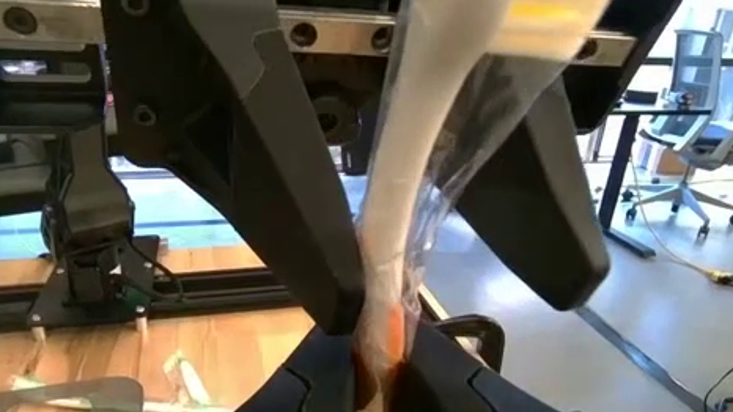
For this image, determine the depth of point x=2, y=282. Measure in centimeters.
About 60.4cm.
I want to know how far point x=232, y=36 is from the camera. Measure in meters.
About 0.084m.
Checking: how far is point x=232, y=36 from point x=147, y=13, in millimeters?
About 22mm.
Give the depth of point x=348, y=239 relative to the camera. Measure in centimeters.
About 7.0cm.
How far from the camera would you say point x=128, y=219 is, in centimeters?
About 53.0cm.
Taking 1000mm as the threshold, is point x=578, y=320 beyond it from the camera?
Yes.
